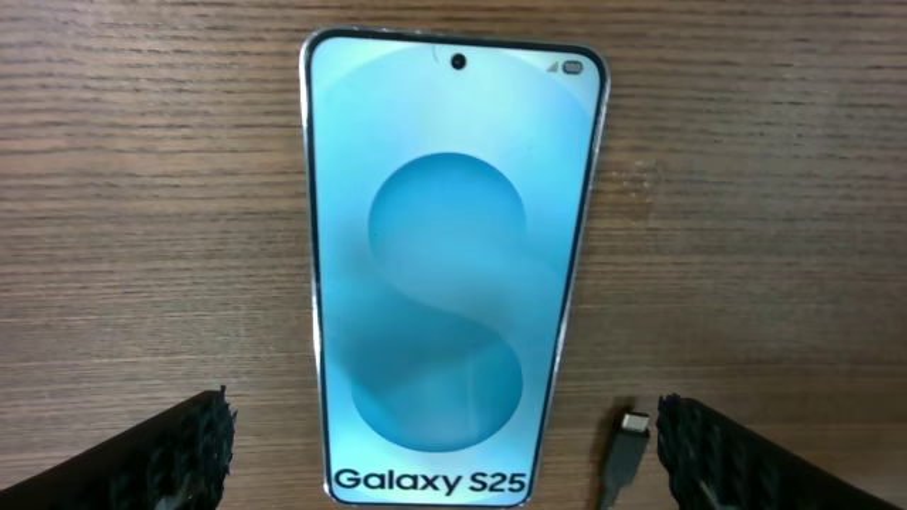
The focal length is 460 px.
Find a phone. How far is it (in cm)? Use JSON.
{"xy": [455, 121], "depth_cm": 10.8}
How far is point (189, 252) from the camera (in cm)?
12.5
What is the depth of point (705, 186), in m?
0.13
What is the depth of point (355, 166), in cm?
11.1
